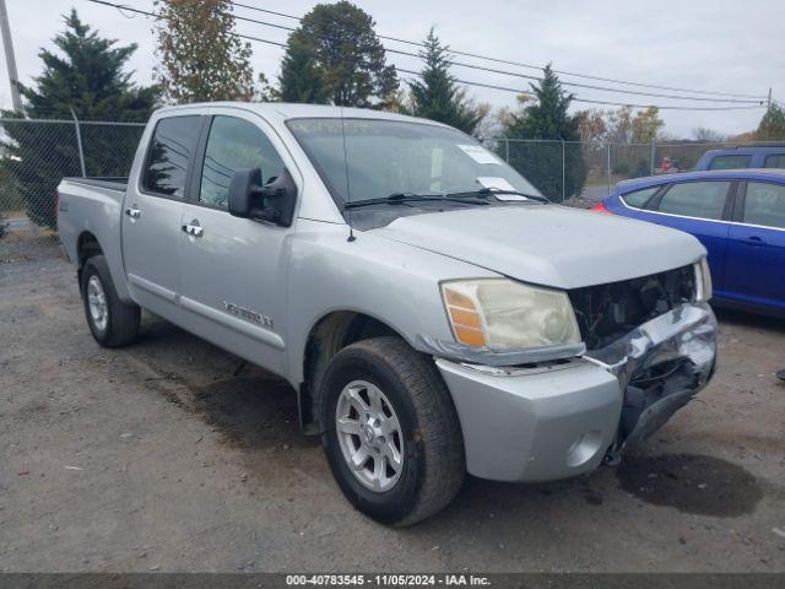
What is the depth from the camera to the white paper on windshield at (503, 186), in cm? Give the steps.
Edge pixels: (476, 178), (527, 199)
Actual span across the view ≈ 33.0 cm
Span in pixels = √((527 - 476)² + (199 - 178)²) = 55 px
Focal length ≈ 660 px
Distance = focal length · actual span / span in pixels = 660 · 33.0 / 55 = 396.0 cm
